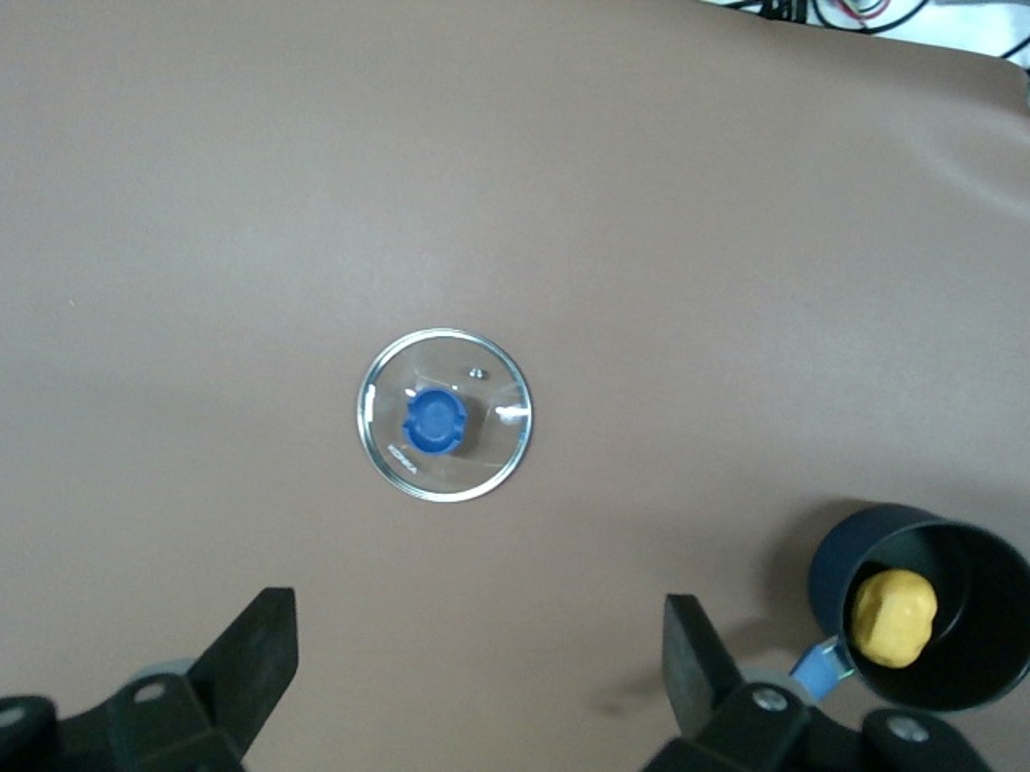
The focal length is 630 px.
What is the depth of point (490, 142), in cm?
60.5
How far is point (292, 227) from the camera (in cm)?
61.8
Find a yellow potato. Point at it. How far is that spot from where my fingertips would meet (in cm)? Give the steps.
Where the fingertips would meet: at (480, 628), depth ~ 16.4 cm
Yellow potato: at (895, 602), depth ~ 53.4 cm
Ahead = object depth - fingertip depth = 53.4 - 16.4 = 37.0 cm
Right of the fingertips ~ 33.5 cm
Down from the fingertips ~ 11.9 cm
Total distance = sqrt(ahead**2 + right**2 + down**2) = sqrt(37.0**2 + 33.5**2 + 11.9**2) = 51.3 cm
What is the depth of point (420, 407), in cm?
55.8
